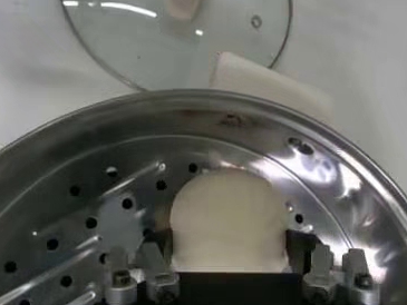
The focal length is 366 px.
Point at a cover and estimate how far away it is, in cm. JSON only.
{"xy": [119, 28], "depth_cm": 40.5}
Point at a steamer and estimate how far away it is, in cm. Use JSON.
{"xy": [388, 235], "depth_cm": 24.1}
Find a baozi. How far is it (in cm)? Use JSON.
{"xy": [227, 221], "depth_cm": 22.4}
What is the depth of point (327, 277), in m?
0.153
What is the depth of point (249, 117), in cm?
24.1
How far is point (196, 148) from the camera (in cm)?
25.4
